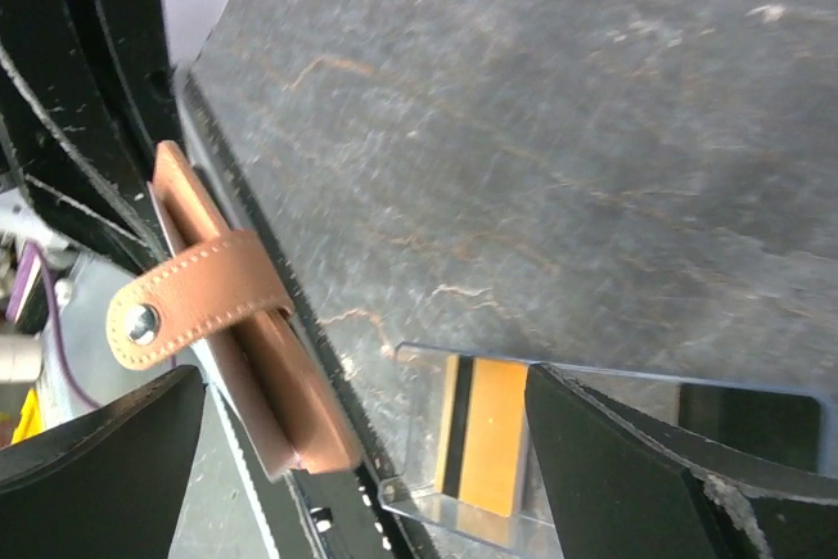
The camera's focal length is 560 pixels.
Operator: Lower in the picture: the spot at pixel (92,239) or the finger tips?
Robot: the finger tips
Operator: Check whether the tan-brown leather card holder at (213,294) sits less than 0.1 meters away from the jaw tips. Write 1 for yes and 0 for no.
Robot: 1
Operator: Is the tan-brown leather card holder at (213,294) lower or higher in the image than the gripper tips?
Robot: higher
